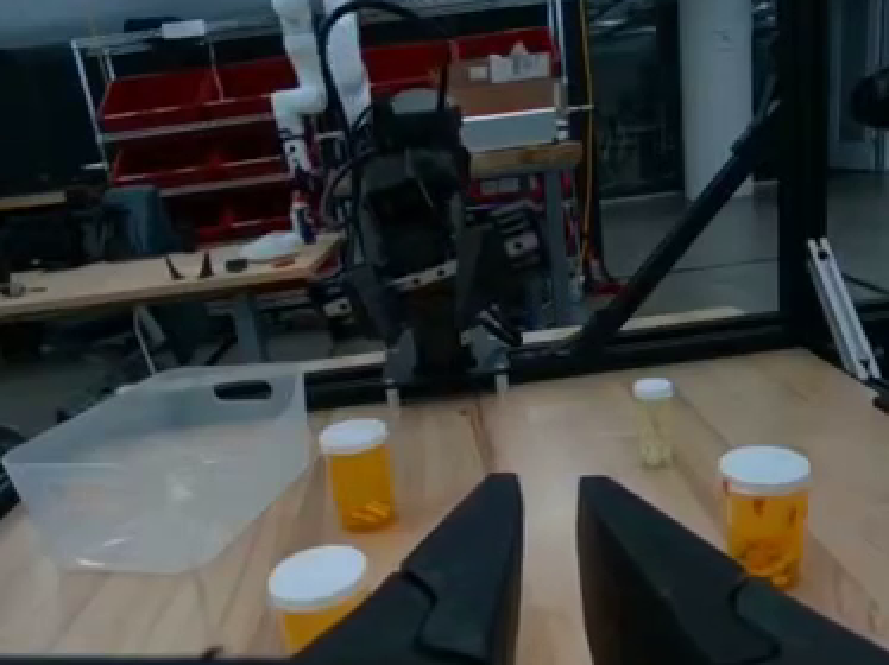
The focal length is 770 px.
> Test: the white cap seen at <319, 578> width greater than 0.74 inches? Return a boolean.
True
